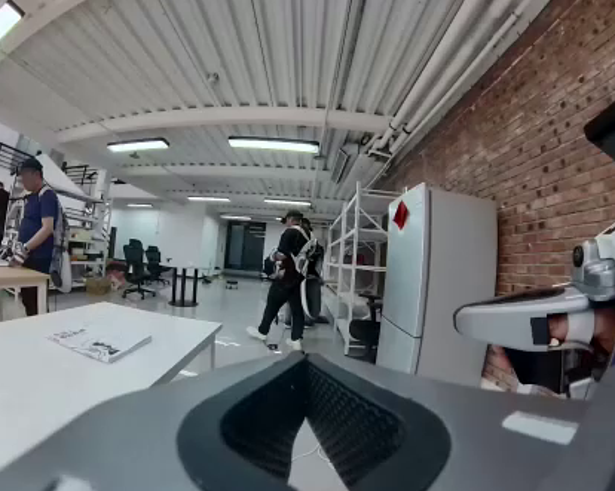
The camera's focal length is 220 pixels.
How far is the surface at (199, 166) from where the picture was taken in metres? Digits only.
4.3
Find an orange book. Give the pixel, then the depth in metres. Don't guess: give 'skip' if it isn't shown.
skip
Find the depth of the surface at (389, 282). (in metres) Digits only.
1.5
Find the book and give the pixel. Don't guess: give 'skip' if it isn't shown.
(101, 341)
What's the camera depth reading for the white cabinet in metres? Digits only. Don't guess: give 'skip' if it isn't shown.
1.1
